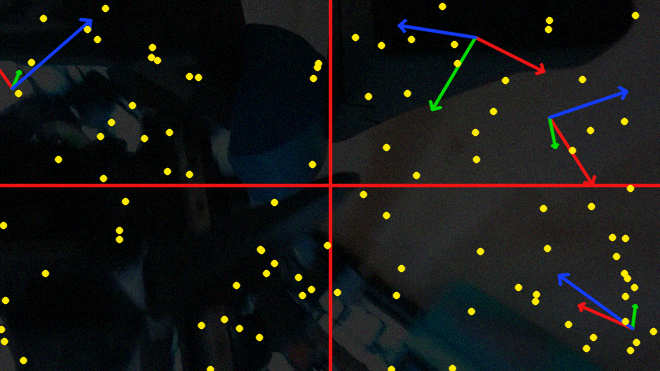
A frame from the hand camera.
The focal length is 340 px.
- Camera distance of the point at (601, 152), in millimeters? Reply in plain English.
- Its depth is about 179 millimeters.
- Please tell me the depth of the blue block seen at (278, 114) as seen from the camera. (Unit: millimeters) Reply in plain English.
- I'd estimate 76 millimeters.
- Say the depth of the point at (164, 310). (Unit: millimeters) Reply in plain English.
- 125 millimeters from the camera.
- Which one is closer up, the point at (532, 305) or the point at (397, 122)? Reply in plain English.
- The point at (397, 122) is the nearer one.
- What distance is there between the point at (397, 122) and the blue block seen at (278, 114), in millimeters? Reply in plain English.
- Approximately 197 millimeters.
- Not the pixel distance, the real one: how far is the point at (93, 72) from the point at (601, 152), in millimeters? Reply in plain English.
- Best guess: 853 millimeters.
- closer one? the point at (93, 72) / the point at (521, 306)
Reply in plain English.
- Closer: the point at (521, 306)
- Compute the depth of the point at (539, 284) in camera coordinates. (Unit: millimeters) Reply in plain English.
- 288 millimeters.
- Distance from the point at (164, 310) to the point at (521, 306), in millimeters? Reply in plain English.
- 336 millimeters or so.
